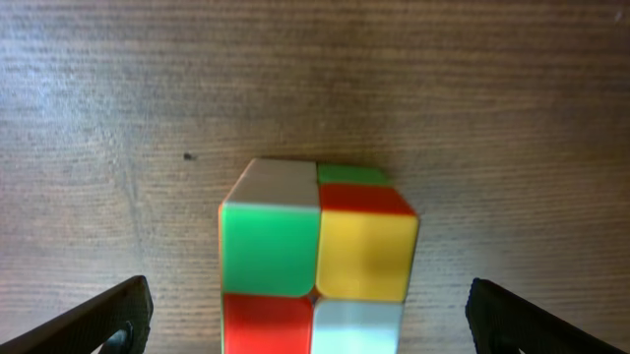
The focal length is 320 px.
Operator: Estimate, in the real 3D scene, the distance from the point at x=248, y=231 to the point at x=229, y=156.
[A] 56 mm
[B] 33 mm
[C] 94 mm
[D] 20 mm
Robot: A
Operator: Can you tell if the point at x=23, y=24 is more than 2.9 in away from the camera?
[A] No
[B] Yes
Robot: B
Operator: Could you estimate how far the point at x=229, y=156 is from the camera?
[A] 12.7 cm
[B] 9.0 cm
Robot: A
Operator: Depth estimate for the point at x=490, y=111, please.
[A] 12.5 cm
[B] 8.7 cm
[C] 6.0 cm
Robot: A
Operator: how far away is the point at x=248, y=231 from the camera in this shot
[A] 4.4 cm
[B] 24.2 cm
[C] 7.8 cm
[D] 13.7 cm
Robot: C
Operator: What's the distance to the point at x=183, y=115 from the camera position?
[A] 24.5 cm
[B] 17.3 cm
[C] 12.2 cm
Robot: C
